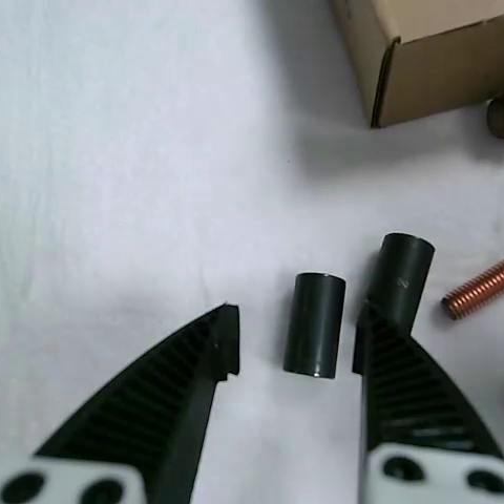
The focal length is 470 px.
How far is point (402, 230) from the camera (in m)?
0.175
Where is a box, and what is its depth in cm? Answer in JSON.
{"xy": [471, 42], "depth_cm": 14.7}
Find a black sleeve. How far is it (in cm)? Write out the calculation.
Location: (313, 322)
Endpoints: (308, 375), (321, 273)
Span in the image = √((321 − 308)² + (375 − 273)²) = 103 px
Physical span ≈ 3.3 cm
Distance from the camera = focal length × physical span ÷ span in the image = 470 × 3.3 ÷ 103 = 15.1 cm
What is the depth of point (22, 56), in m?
0.212
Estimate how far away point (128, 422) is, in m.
0.089
